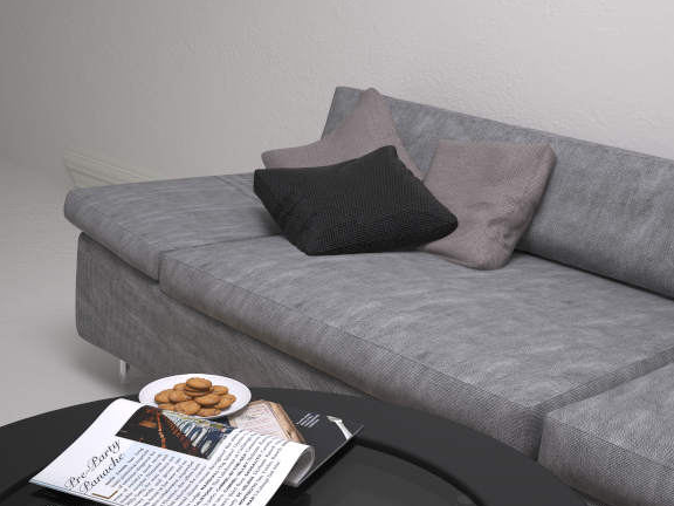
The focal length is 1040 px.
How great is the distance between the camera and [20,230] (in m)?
4.26

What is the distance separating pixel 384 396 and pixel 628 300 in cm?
70

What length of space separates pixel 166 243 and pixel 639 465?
134 centimetres

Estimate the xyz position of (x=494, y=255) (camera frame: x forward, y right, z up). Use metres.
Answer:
(2.48, 0.38, -0.01)

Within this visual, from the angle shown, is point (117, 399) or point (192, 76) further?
point (192, 76)

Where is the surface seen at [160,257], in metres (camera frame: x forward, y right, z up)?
(2.52, -0.41, -0.01)

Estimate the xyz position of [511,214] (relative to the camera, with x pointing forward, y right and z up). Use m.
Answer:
(2.54, 0.43, 0.09)

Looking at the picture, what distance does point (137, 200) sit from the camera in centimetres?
275

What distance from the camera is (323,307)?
218cm

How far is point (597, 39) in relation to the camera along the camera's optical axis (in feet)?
9.37

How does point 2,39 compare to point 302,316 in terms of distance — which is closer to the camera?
point 302,316

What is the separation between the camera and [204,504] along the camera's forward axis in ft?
4.45

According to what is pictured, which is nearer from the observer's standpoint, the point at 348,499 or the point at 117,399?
the point at 348,499

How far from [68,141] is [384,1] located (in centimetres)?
213

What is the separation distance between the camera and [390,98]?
10.2ft

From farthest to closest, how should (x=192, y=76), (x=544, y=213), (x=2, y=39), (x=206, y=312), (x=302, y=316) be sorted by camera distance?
(x=2, y=39) → (x=192, y=76) → (x=544, y=213) → (x=206, y=312) → (x=302, y=316)

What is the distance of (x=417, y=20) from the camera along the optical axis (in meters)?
3.35

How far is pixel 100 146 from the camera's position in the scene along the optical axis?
4.84m

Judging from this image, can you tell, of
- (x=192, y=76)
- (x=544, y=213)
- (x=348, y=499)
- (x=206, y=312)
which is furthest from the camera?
(x=192, y=76)

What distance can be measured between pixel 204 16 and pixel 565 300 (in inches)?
93.2

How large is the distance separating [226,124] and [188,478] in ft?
9.41

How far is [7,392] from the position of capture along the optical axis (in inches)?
109

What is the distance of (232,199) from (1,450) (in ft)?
4.72
